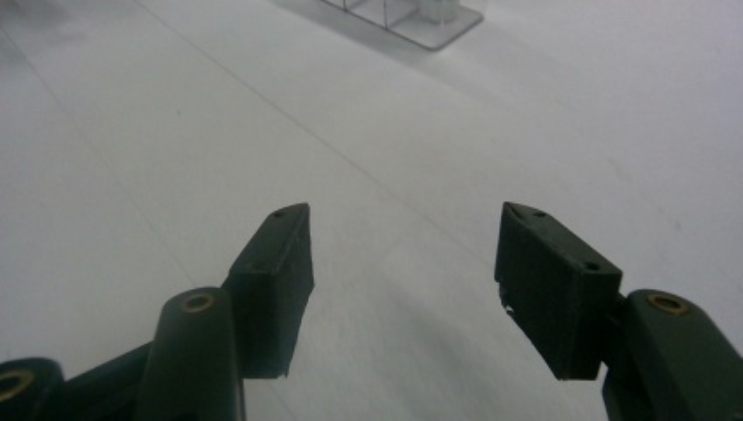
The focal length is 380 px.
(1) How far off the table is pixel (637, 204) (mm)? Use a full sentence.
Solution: Relative to the table, the height of pixel (637, 204) is 0 millimeters.
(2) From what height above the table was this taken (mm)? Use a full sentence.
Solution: The lens's height over the table is 147 millimeters.
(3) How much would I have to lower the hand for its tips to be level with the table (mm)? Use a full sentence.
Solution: The fingertips are 51 millimeters off the table.
